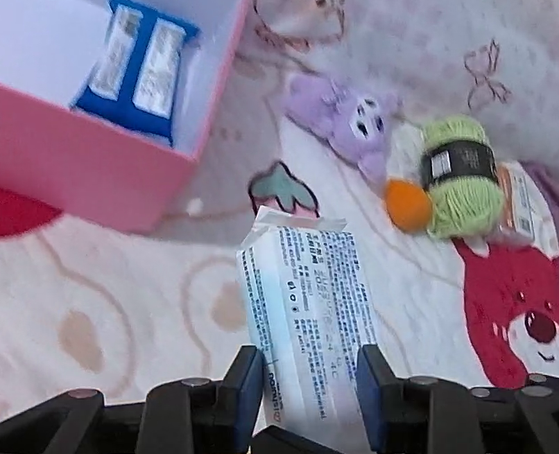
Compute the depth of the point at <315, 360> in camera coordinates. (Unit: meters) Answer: About 0.144 m from the camera.
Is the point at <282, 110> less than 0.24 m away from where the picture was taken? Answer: No.
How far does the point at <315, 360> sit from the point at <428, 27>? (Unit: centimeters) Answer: The distance is about 44.9 cm.
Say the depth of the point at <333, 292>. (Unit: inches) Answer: I'd estimate 6.1 in.
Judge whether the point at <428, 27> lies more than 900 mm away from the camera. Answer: No.
